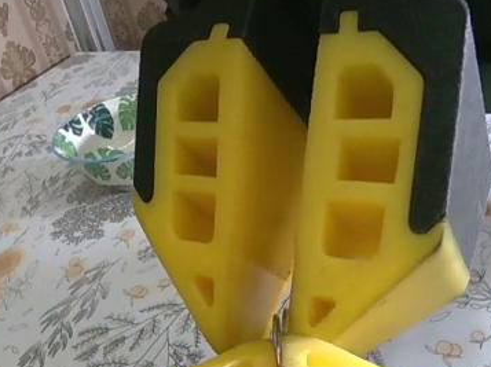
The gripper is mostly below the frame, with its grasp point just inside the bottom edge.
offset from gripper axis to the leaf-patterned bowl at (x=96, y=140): 17 centimeters left, then 12 centimeters down
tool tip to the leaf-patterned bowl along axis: 39 centimeters
